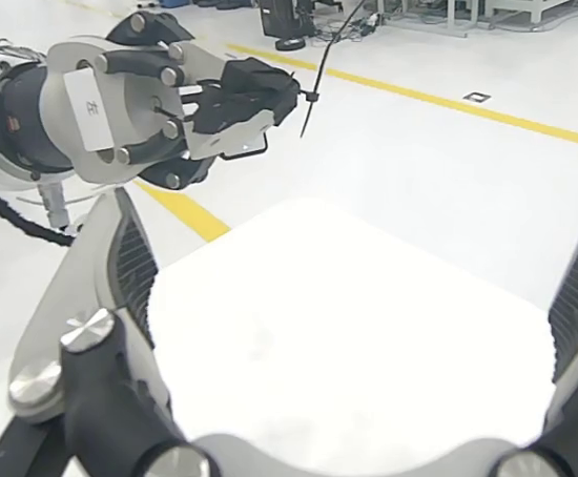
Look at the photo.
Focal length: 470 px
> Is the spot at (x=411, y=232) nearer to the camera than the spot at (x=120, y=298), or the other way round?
spot at (x=120, y=298)
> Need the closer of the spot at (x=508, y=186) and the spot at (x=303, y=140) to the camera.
spot at (x=508, y=186)
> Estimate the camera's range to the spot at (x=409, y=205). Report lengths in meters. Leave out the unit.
1.83
